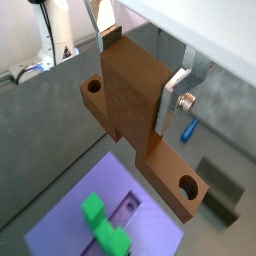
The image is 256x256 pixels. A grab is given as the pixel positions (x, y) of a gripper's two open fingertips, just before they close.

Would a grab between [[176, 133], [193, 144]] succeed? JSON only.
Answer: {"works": true}

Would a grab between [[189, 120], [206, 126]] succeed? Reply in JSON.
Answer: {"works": false, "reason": "off_balance"}

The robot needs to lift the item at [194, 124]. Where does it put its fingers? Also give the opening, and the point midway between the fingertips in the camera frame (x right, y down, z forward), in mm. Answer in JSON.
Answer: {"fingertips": [[184, 127], [195, 135]], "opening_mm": 43, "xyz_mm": [232, 6, 560]}

